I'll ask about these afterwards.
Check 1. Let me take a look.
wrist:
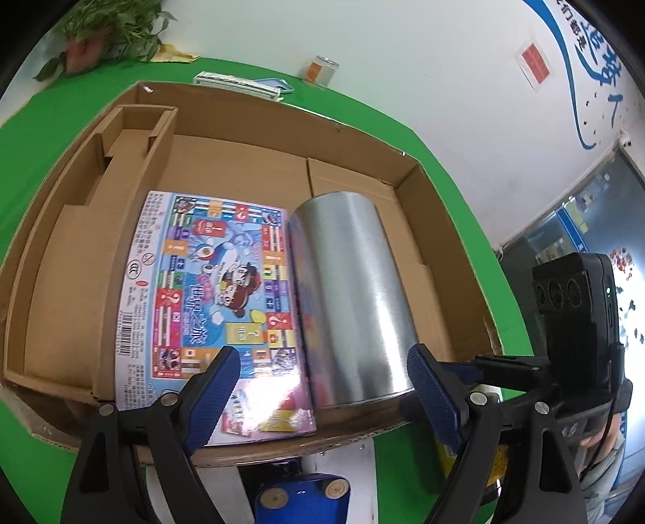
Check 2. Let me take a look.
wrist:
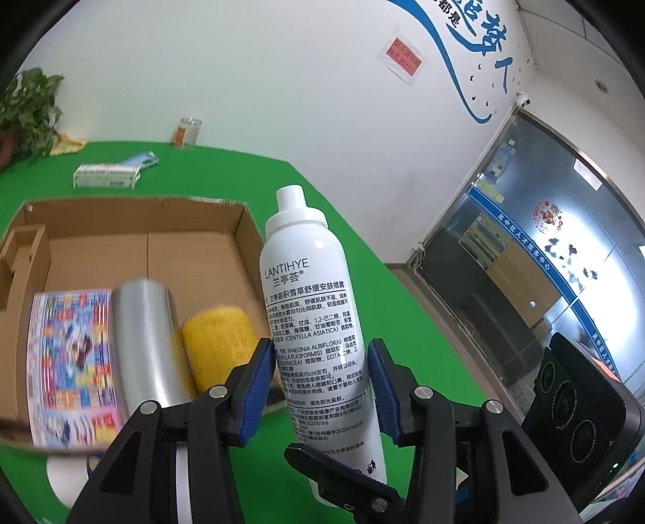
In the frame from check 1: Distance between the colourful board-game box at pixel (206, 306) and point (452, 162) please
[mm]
1361 millimetres

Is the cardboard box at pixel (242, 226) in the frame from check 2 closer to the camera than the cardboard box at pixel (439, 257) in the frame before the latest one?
no

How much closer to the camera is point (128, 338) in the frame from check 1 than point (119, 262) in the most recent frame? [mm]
205 millimetres

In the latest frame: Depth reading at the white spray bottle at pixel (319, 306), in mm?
102 millimetres

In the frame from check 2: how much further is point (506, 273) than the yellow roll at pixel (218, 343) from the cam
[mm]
1641 millimetres

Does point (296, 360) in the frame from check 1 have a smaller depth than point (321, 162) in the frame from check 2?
yes

